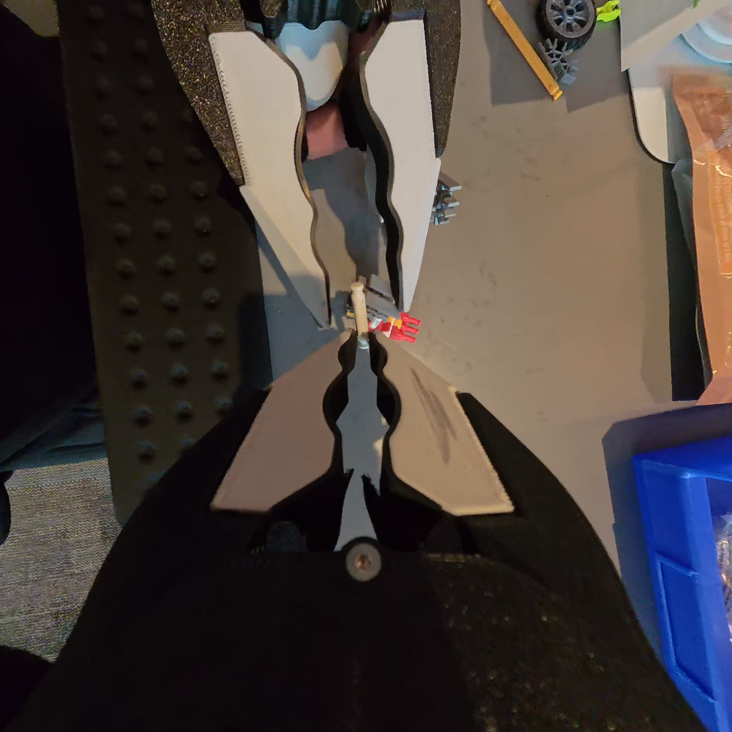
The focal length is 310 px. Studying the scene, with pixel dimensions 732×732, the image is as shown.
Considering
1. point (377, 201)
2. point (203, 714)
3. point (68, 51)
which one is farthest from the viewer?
point (68, 51)

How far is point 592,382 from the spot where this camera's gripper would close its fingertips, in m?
0.19

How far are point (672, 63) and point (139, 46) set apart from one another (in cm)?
37.9

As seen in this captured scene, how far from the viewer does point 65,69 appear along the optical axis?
179 millimetres

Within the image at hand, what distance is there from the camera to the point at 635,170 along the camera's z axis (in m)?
0.24

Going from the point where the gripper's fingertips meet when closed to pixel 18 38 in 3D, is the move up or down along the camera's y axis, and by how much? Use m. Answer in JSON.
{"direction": "up", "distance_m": 0.212}

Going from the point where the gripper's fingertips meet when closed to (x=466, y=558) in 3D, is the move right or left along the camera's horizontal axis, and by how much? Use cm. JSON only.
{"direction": "right", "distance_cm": 1.7}

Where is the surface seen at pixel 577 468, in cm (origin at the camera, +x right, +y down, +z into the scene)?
(15.8, 7.6, 22.9)

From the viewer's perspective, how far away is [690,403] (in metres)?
0.24

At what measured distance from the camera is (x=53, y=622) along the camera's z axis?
0.83m

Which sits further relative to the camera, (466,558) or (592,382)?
(592,382)

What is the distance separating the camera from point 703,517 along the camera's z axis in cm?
18.1

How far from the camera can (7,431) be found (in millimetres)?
214

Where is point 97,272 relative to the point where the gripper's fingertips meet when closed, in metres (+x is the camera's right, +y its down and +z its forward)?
(-0.157, -0.040, 0.027)

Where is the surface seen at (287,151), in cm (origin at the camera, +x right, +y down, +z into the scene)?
(-2.8, -7.6, 10.9)

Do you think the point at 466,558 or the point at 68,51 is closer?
the point at 466,558

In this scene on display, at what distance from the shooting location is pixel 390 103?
4.39 inches

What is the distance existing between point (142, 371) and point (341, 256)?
14.4 cm

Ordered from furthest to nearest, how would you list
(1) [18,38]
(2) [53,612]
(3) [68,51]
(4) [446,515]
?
(2) [53,612] → (1) [18,38] → (3) [68,51] → (4) [446,515]

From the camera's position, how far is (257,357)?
19.1 centimetres

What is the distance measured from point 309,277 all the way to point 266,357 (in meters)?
0.09

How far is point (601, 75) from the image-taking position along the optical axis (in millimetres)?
237

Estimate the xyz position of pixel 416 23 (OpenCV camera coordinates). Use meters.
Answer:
(0.017, -0.117, 0.105)

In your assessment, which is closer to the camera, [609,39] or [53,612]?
[609,39]

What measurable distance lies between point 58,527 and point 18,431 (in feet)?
3.07

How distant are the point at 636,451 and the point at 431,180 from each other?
9.97 inches

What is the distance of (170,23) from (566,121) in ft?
0.88
